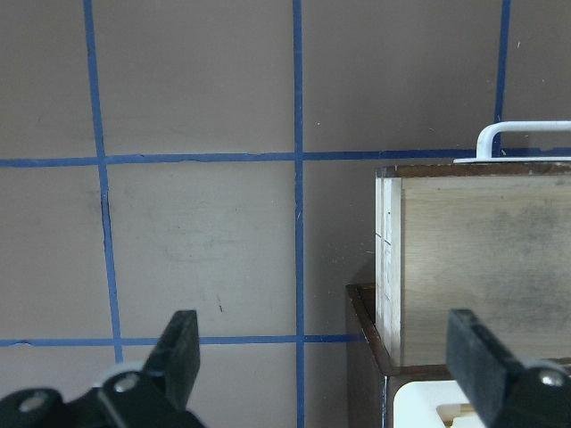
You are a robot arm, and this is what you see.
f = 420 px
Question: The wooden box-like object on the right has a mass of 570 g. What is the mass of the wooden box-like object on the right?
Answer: Its mass is 570 g.

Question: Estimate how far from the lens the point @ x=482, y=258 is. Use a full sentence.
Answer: As far as I can tell, the point @ x=482, y=258 is 39.4 centimeters from the camera.

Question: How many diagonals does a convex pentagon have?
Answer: A convex pentagon has five diagonals.

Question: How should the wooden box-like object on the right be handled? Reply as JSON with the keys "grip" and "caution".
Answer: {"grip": "hold it firmly by solid edges", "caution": "move it slowly and avoid pressing on the thin panel"}

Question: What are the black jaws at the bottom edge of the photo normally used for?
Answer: Gripping and holding things

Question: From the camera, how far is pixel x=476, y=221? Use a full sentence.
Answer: Looking through the camera, pixel x=476, y=221 is about 39.1 centimeters away.

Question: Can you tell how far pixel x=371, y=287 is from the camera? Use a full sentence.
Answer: In camera coordinates, pixel x=371, y=287 has a depth of 51.2 centimeters.

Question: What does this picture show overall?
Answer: It shows a grey surface marked with a grid of blue lines, with a wooden box-like object and some white parts at the right and two black jaws along the bottom edge.

